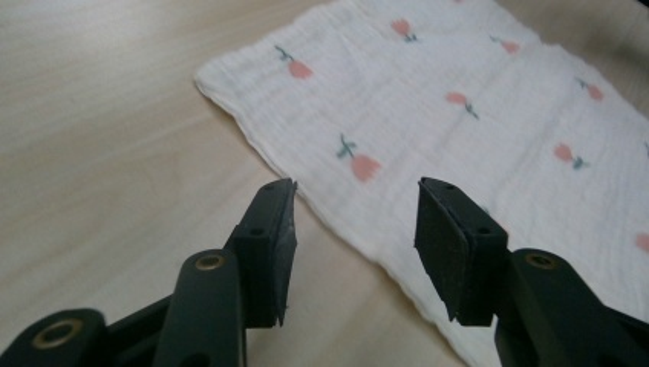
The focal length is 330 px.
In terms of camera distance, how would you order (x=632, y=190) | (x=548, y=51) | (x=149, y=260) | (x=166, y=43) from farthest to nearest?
(x=548, y=51) → (x=632, y=190) → (x=166, y=43) → (x=149, y=260)

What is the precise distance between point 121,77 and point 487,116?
22.7 centimetres

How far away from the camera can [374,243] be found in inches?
6.35

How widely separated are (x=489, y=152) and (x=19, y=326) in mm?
243

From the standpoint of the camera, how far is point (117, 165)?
0.147 metres

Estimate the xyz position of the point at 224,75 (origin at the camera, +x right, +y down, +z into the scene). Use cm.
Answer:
(-5.7, -6.1, 18.8)

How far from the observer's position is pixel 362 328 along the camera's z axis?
0.462 ft

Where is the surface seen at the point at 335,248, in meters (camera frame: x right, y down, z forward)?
(0.005, 0.030, 0.155)

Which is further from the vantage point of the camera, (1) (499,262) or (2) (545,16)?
(2) (545,16)

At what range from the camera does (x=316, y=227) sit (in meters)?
0.158

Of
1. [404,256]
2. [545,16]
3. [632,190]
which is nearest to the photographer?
[404,256]

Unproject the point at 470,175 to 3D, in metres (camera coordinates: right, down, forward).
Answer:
(0.088, -0.005, 0.200)

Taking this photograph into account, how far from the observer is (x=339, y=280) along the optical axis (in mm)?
148

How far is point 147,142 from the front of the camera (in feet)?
0.513

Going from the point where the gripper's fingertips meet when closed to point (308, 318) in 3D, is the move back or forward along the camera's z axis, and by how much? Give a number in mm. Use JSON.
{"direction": "forward", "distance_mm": 24}

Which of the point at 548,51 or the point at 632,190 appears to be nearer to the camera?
the point at 632,190

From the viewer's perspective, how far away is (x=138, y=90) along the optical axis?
16.9cm

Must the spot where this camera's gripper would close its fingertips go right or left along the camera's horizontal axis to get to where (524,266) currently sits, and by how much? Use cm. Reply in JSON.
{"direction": "right", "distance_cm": 3.1}

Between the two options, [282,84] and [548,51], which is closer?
[282,84]

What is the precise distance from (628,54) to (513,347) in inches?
16.67

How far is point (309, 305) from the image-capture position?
14.0 cm

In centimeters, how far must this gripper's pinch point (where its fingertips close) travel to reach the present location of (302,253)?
4.8

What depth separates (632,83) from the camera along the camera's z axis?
312 mm

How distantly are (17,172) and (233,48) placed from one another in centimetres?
12.4

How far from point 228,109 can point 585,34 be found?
0.377 m

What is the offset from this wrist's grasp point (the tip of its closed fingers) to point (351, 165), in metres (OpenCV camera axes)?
(0.005, -0.017, 0.067)

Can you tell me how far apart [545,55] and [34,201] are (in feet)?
1.234
